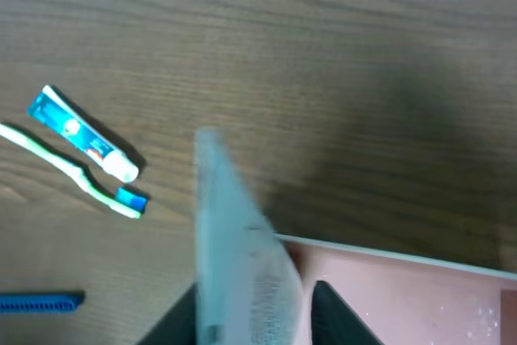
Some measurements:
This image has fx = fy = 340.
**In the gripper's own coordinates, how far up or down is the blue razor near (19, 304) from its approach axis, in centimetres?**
The up/down offset of the blue razor near (19, 304) from the tool axis, in the tool frame, is 13 cm down.

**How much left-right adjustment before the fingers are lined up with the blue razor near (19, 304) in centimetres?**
In the left-right direction, the blue razor near (19, 304) is displaced from the claw by 20 cm left.

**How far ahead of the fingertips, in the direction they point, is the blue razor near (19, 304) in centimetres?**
The approach depth from the fingertips to the blue razor near (19, 304) is about 13 cm.

